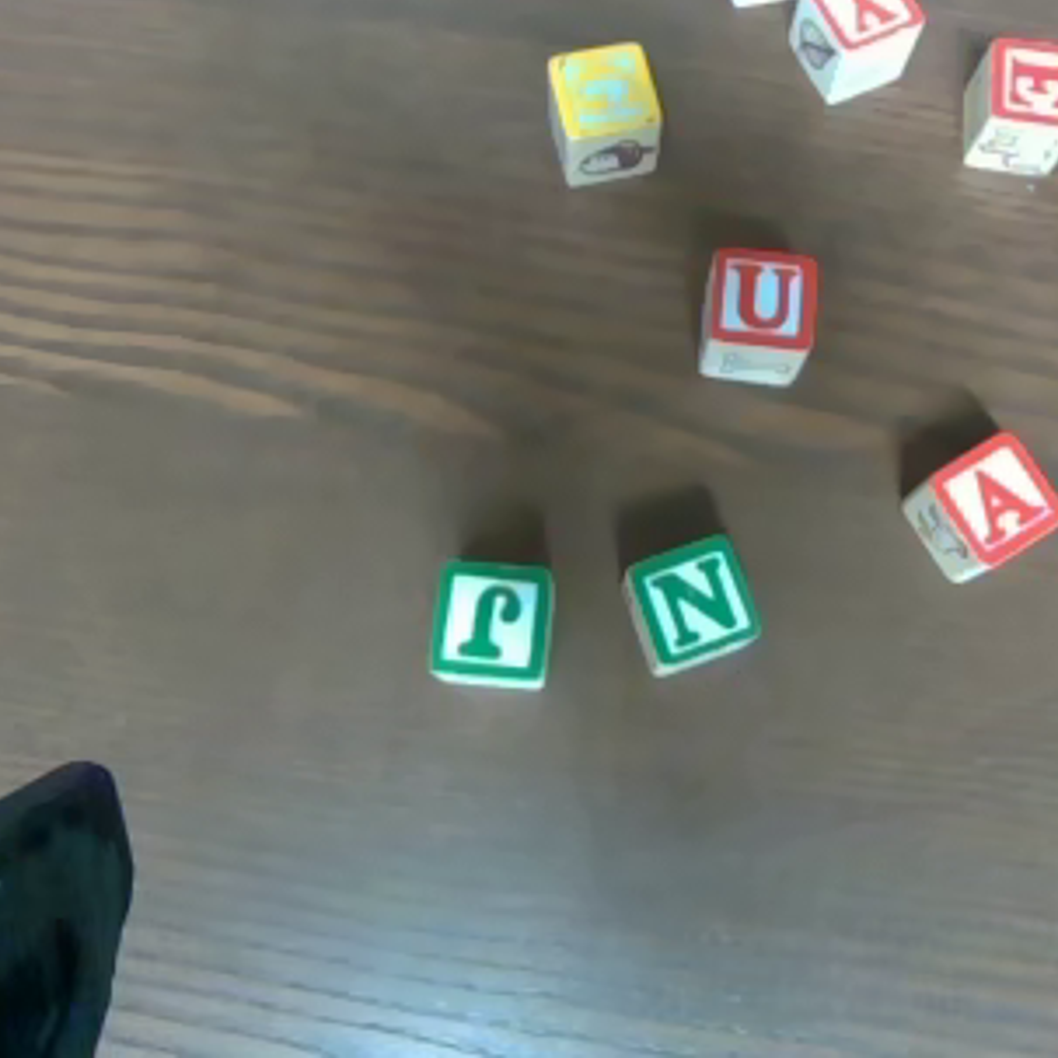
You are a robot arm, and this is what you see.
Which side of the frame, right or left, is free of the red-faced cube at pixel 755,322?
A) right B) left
B
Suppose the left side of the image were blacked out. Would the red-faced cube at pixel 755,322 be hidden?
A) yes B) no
B
